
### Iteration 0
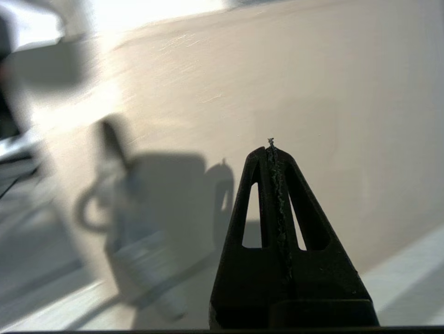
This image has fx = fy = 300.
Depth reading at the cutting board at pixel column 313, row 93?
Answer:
That's 25.5 centimetres.

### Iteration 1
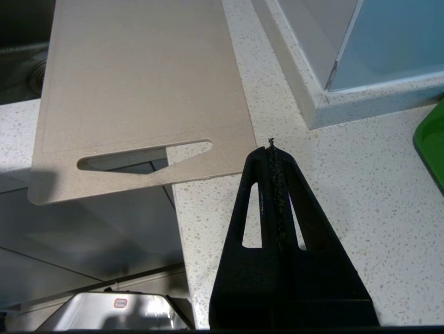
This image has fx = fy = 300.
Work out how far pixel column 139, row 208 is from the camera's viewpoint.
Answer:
Its depth is about 55.2 centimetres.
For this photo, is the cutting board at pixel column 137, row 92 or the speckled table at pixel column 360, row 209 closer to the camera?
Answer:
Going with the speckled table.
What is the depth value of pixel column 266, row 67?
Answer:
It's about 41.2 centimetres away.
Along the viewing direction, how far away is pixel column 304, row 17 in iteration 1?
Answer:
It's roughly 33.3 centimetres from the lens.
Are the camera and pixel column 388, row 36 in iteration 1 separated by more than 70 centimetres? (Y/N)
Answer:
N
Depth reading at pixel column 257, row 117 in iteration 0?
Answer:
I'd estimate 24.1 centimetres.
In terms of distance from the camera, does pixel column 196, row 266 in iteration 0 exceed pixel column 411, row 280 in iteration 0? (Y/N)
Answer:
N
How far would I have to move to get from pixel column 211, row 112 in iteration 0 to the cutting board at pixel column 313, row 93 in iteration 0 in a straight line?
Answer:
approx 9.5 centimetres
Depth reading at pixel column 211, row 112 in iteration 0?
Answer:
About 22.9 centimetres.
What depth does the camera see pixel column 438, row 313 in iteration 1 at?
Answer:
It's 26.2 centimetres away.
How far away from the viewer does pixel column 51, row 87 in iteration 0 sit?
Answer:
It's roughly 19.6 centimetres from the lens.
